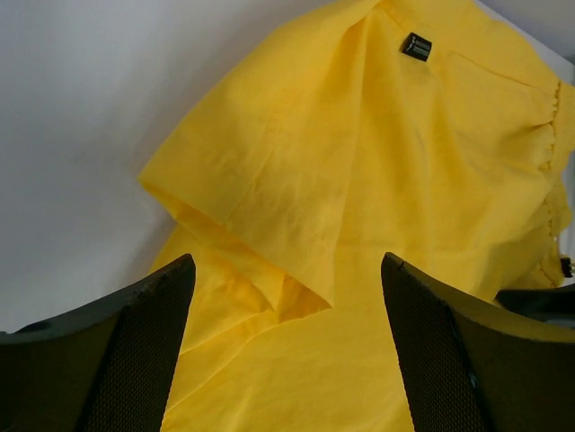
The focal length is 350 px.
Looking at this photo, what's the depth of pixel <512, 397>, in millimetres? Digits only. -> 64
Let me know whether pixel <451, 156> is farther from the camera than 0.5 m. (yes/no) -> no
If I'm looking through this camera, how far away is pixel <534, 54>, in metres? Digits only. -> 0.342
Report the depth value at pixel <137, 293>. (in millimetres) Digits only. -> 99
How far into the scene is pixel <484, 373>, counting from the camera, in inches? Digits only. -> 2.8
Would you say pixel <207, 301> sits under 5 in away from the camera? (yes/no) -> no
